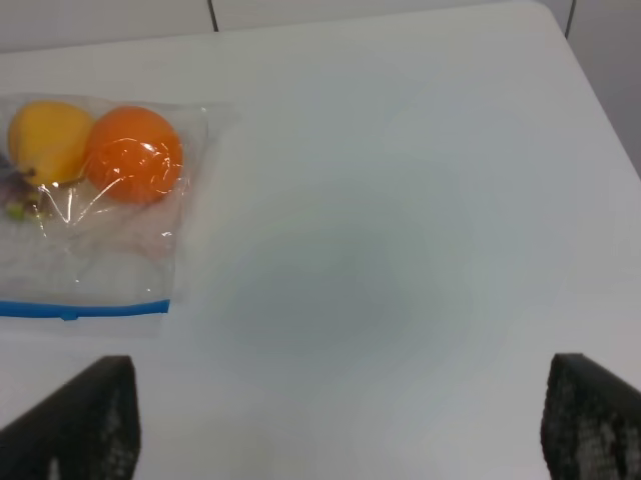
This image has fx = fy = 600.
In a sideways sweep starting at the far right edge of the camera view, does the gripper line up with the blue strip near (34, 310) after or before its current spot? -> After.
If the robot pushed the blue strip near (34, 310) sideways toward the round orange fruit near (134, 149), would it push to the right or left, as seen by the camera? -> Right.
